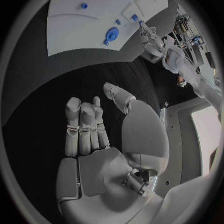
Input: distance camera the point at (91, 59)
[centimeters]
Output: 27.4 cm
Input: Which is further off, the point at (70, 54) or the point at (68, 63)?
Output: the point at (68, 63)
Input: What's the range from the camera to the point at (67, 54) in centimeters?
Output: 15.8 cm
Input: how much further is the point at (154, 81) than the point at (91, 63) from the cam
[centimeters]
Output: 233.6 cm
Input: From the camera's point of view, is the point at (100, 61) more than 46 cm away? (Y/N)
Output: N
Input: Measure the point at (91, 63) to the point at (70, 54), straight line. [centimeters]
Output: 15.4 cm
